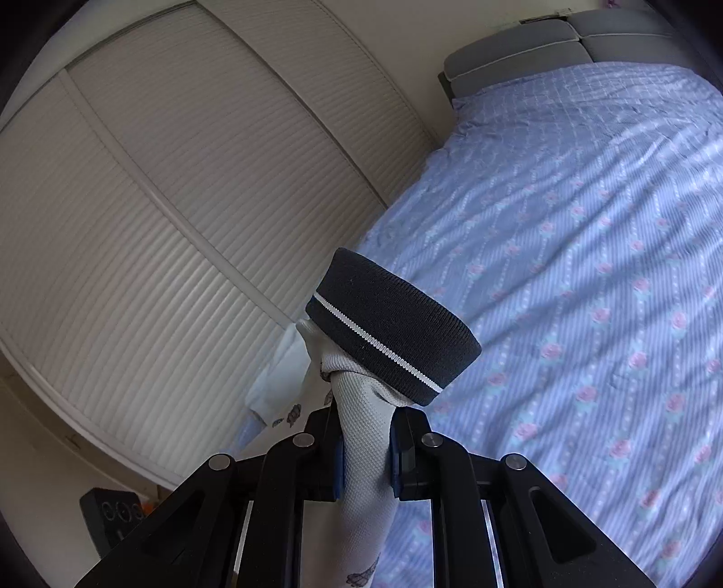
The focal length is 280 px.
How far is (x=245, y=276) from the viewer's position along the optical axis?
1071 millimetres

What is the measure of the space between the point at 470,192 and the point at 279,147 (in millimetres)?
1006

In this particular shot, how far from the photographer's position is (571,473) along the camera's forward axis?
0.16 meters

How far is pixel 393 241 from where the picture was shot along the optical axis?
2.103 ft

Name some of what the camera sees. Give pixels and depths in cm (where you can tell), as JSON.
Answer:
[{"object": "blue rose-patterned bedspread", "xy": [587, 294], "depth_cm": 23.9}, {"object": "grey headboard", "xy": [519, 40]}, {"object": "slatted wardrobe doors", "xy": [158, 203], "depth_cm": 78.8}]

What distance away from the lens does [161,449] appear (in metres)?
0.79

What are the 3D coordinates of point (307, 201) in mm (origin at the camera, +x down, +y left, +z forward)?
(-527, 281, 1243)

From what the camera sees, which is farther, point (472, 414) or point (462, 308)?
point (462, 308)

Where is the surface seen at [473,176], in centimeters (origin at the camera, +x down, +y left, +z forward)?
(-33.9, -27.1, 60.2)

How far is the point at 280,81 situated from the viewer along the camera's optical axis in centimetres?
106.1

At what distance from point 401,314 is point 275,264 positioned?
1162 millimetres

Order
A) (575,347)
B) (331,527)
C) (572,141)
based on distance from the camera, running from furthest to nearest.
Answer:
(572,141) → (575,347) → (331,527)

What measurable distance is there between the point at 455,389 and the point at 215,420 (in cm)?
104.3

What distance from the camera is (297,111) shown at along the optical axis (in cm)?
115.6

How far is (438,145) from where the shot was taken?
1914mm

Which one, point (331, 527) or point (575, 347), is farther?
point (575, 347)

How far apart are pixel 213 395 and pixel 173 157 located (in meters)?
1.00

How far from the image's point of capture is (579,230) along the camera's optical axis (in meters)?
0.29
